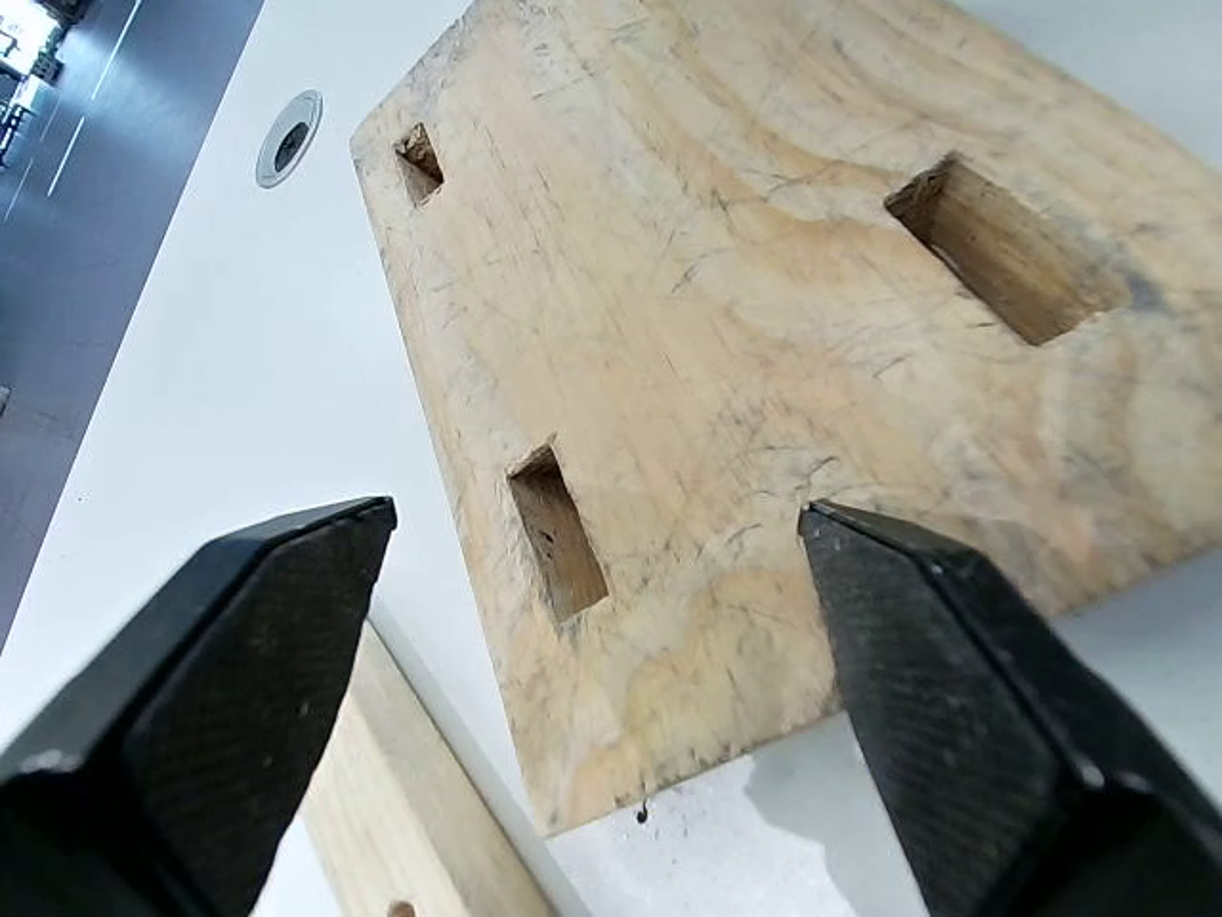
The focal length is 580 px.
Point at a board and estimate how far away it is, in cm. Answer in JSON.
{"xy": [409, 841], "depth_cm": 12.7}
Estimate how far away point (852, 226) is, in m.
0.10
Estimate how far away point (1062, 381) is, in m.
0.08
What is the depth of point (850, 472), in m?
0.09
